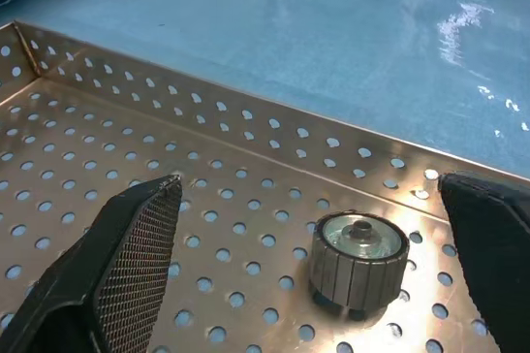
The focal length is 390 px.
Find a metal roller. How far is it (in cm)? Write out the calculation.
Position in the image: (358, 259)
Edge pixels: (347, 306), (367, 213)
Size in pixels = √((367 - 347)² + (306 - 213)²) = 95 px
Real size ≈ 3.8 cm
Distance = focal length · real size / size in pixels = 390 · 3.8 / 95 = 15.6 cm
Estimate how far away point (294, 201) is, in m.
0.200
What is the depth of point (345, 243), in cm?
14.8
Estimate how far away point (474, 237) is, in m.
0.085
